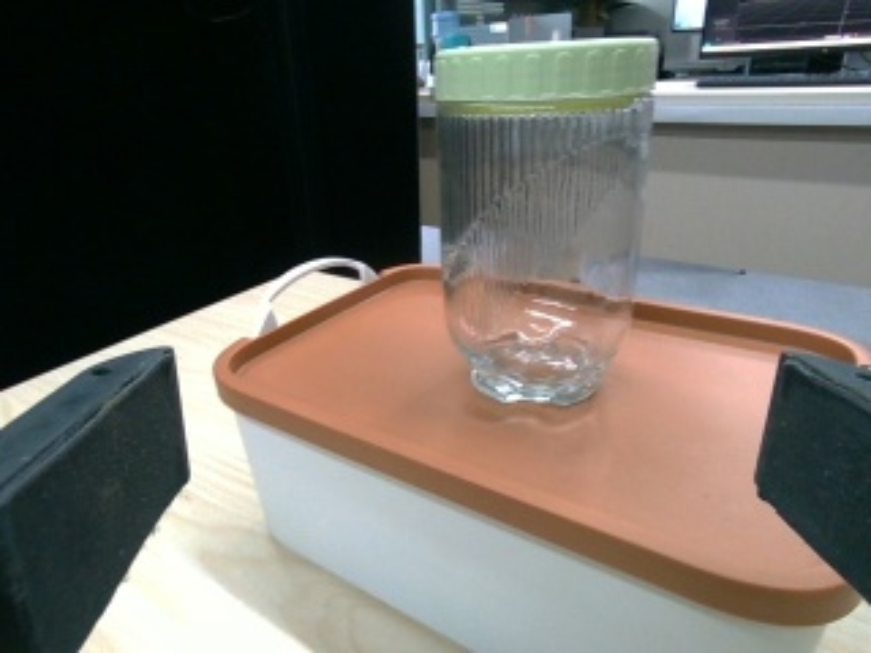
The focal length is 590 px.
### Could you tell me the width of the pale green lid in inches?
0.7 inches

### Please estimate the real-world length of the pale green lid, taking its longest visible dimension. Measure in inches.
2.9 inches

